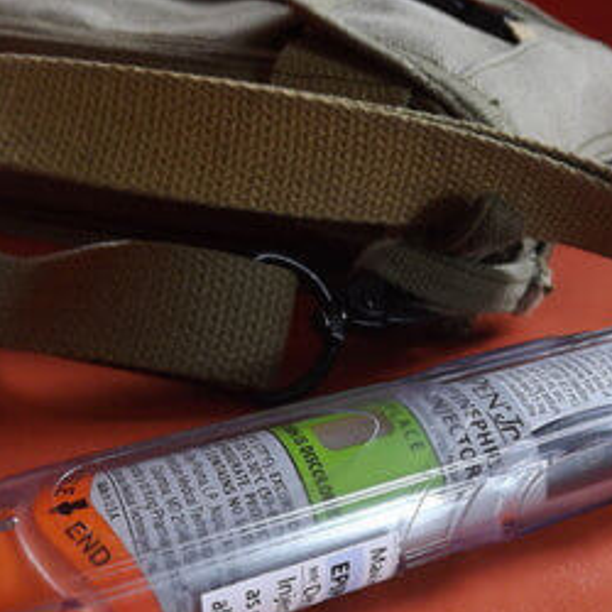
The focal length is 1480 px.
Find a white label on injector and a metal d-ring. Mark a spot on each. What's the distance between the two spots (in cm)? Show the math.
White label on injector: pixel (297, 586), depth ≈ 22.5 cm
Metal d-ring: pixel (321, 324), depth ≈ 29.5 cm
Offset in the image plane ≈ 3.9 cm
Depth offset = 29.5 - 22.5 = 7.0 cm
Total distance = √(offset in the image plane² + depth offset²) = √(3.9² + 7.0²) = 8.0 cm
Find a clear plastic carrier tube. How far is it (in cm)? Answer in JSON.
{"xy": [331, 493], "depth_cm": 23.0}
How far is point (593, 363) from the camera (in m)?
0.264
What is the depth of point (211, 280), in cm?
29.7
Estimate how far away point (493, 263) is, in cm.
30.7
